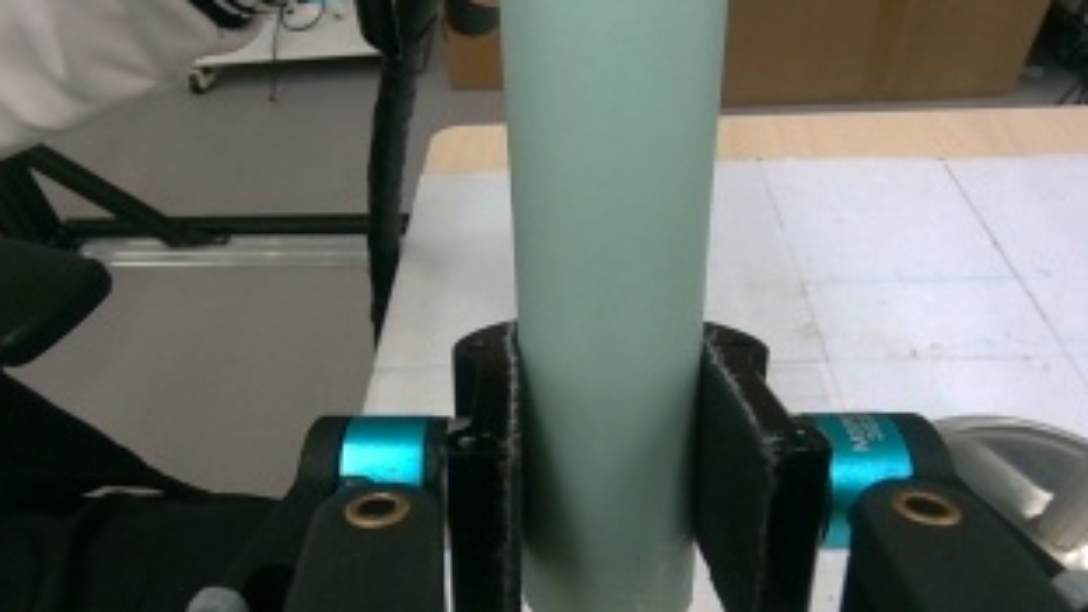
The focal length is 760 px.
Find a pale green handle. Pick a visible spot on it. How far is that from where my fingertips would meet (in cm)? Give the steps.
Where the fingertips would meet: at (583, 404), depth ≈ 11.2 cm
Pale green handle: at (613, 1), depth ≈ 7.3 cm
Forward = object depth - fingertip depth = 7.3 - 11.2 = -3.9 cm
Right of the fingertips ≈ 0.0 cm
Down from the fingertips ≈ -4.1 cm
Straight-line distance = √(forward² + right² + down²) = √((-3.9)² + 0.0² + (-4.1)²) = 5.7 cm
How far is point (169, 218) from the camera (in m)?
1.623
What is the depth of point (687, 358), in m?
0.091
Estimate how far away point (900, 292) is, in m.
0.440
